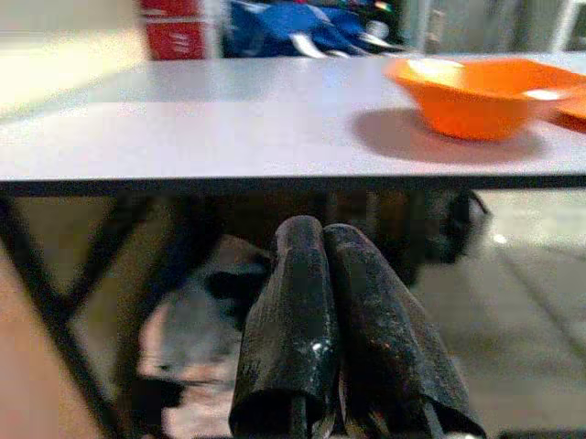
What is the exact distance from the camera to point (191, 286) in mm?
839

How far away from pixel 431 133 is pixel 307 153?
14.8 cm

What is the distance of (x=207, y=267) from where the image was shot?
890 millimetres

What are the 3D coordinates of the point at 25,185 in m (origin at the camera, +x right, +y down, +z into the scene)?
(-0.251, -0.029, 0.347)

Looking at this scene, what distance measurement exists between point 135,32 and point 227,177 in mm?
752

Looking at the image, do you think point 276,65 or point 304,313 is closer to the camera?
point 304,313

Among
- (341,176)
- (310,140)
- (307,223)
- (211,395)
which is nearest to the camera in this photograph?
(307,223)

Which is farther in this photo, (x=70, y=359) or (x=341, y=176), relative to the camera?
(x=70, y=359)

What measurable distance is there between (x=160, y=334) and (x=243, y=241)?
31.3cm

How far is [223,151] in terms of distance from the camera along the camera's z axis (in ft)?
1.265

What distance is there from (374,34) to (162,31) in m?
0.566

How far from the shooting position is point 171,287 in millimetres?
838

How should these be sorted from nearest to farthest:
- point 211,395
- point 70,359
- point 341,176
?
1. point 341,176
2. point 70,359
3. point 211,395

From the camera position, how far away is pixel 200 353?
0.684 m

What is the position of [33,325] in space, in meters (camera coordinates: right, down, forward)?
(-0.333, 0.139, 0.475)

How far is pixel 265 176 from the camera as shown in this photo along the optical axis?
13.19 inches

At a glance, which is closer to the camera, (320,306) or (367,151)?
(320,306)

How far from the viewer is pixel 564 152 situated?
369mm

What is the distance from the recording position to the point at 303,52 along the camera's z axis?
3.130ft

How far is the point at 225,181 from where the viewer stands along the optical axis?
336mm

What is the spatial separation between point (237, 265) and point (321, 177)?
0.594m

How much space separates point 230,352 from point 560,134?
60.1cm

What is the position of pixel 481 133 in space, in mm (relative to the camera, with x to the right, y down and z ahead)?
(195, -86, 389)
